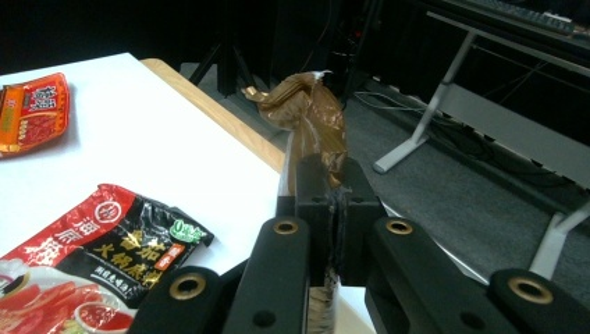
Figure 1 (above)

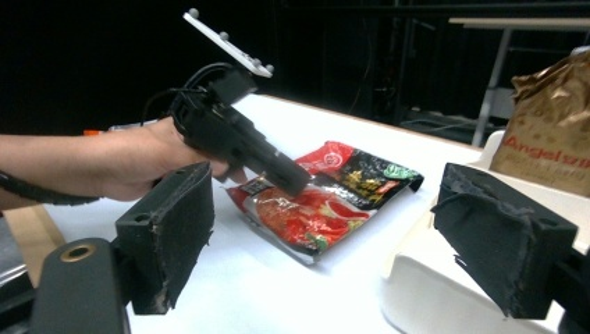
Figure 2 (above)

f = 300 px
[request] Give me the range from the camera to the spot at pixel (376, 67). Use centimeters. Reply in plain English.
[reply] The z-distance from the camera to the spot at pixel (376, 67) is 166.8 cm.
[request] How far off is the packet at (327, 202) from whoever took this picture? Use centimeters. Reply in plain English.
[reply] Looking through the camera, the packet at (327, 202) is about 33.1 cm away.
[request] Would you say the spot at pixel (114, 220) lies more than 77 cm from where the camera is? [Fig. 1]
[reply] no
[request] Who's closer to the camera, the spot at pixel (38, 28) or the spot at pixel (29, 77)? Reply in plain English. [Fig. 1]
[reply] For the spot at pixel (38, 28) versus the spot at pixel (29, 77), closer to the camera is the spot at pixel (29, 77).
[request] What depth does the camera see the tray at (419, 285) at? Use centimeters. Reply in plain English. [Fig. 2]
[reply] The z-distance from the camera to the tray at (419, 285) is 18.8 cm.
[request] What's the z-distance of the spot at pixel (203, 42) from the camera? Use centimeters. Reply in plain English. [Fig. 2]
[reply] Looking through the camera, the spot at pixel (203, 42) is about 138.9 cm away.
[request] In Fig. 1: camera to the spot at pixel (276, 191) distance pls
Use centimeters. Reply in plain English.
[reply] Relative to the camera, the spot at pixel (276, 191) sits at a depth of 42.9 cm.
